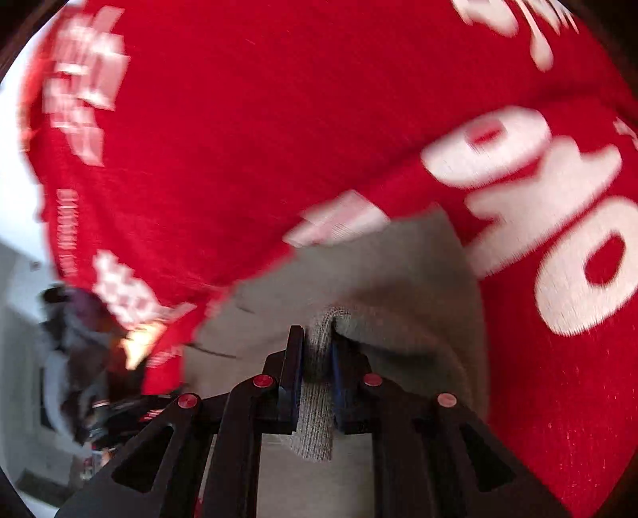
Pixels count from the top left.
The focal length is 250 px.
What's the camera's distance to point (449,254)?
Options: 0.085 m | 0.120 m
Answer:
0.120 m
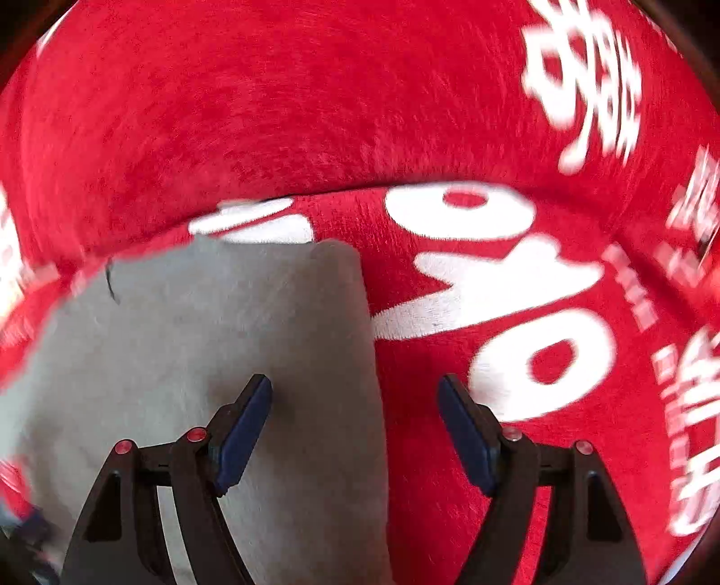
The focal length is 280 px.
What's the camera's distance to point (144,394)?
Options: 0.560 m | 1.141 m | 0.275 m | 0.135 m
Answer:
0.135 m
